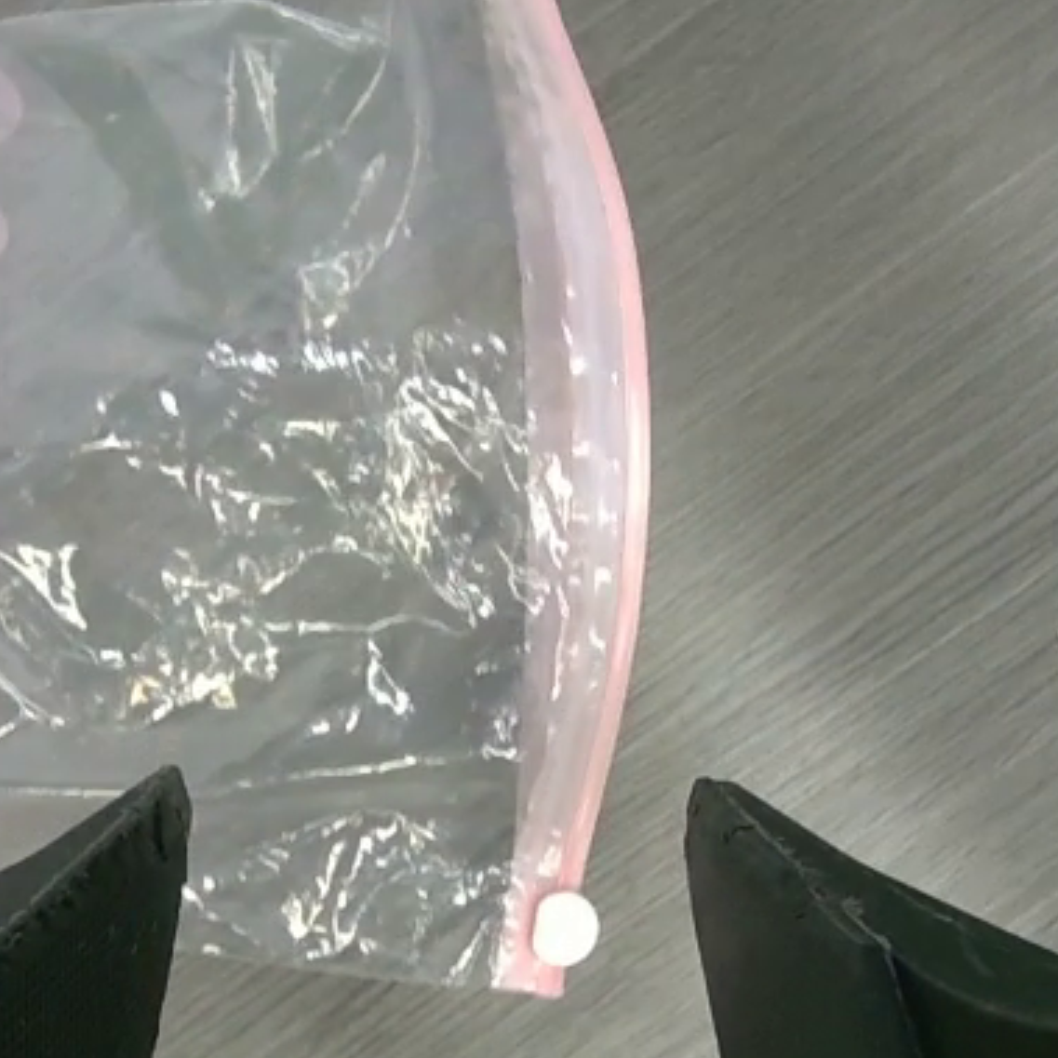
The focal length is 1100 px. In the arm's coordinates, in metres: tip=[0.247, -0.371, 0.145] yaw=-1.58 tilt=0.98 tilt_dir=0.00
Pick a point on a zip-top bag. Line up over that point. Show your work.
Zip-top bag: at (1, 498)
Going straight down, the gripper lands at: (457, 796)
Gap right in the image: about -0.117 m
Gap up in the image: about 0.075 m
Image right, in the arm's axes = (cos(yaw), sin(yaw)) = (cos(-1.58), sin(-1.58)) = (-0.009, -1.000)
Image up, in the arm's axes = (-sin(yaw), cos(yaw)) = (1.000, -0.009)
Move = gap right * image right + gap up * image up = -0.117 * (-0.009, -1.000) + 0.075 * (1.000, -0.009) = (0.076, 0.116) m
Target = tip + move = (0.247, -0.371) + (0.076, 0.116) = (0.323, -0.255) m
Length of the move = sqrt(0.076^2 + 0.116^2) = 0.139 m
Lined up before the move (within 0.02 m)? 0.139 >= 0.02, so no
